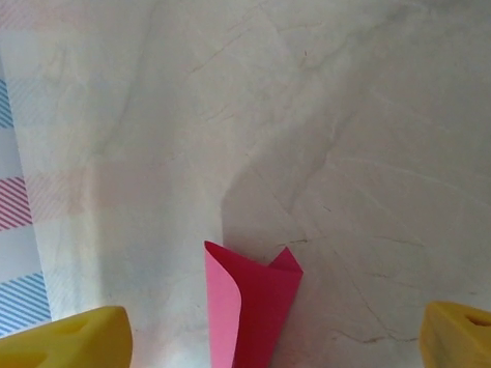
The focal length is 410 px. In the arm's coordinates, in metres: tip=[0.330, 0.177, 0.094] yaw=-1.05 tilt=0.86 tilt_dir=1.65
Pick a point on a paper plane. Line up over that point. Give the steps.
Paper plane: pixel (247, 322)
Going straight down, the gripper lands at: (439, 245)
Gap right in the image ≈ -0.092 m
Gap up in the image ≈ -0.058 m
Image right, in the arm's axes = (cos(yaw), sin(yaw)) = (cos(-1.05), sin(-1.05)) = (0.498, -0.867)
Image up, in the arm's axes = (-sin(yaw), cos(yaw)) = (0.867, 0.498)
Move = gap right × image right + gap up × image up = -0.092 × (0.498, -0.867) + (-0.058) × (0.867, 0.498) = (-0.096, 0.051) m
Goal = tip + move = (0.330, 0.177) + (-0.096, 0.051) = (0.234, 0.228) m
Distance to move = √((-0.096)² + 0.051²) = 0.109 m
Already lined up (within 0.02 m)? 0.109 ≥ 0.02, so no
